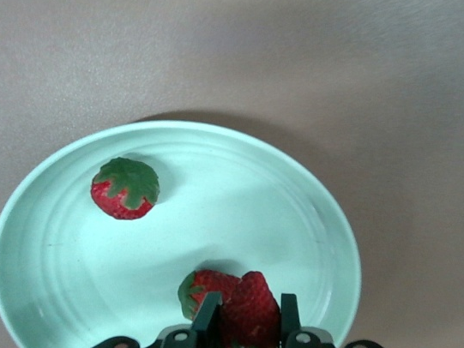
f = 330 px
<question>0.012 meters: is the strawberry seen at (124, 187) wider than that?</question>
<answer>Yes</answer>
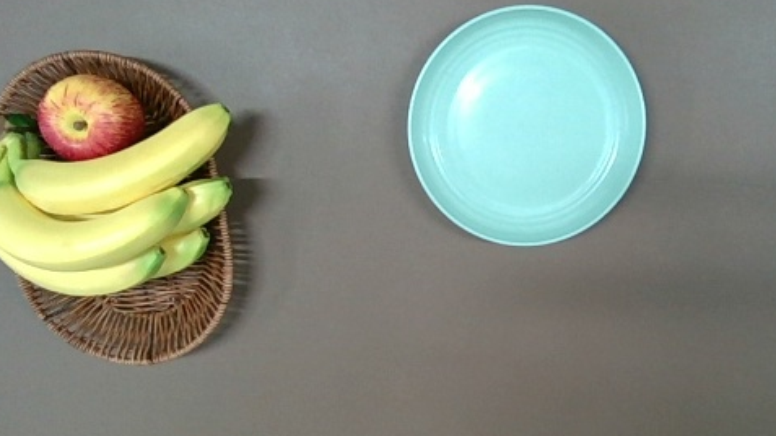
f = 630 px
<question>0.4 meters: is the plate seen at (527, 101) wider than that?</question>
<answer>No</answer>
